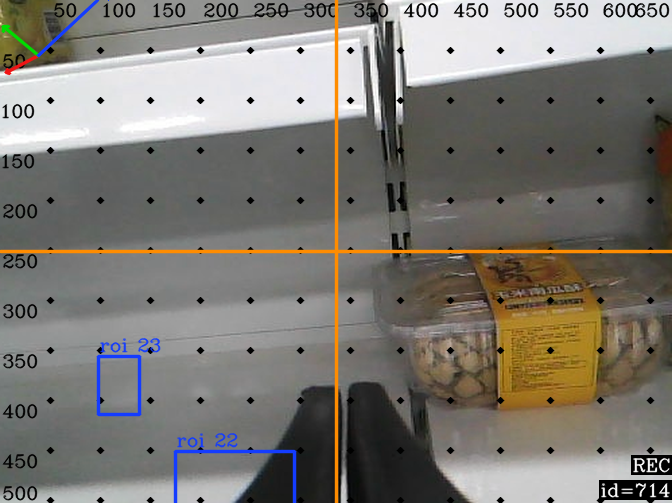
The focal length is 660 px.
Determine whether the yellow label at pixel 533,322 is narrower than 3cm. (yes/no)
No.
